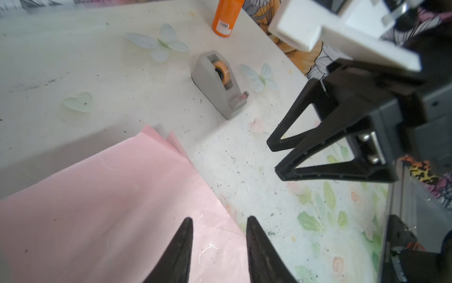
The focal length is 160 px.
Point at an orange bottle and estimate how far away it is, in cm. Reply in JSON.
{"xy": [220, 21], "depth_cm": 38.4}
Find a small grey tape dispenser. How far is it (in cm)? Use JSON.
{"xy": [212, 76], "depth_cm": 28.2}
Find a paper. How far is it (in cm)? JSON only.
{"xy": [90, 226], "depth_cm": 12.0}
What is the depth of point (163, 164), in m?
0.160
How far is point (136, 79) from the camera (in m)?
0.276
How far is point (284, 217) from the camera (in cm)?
27.2
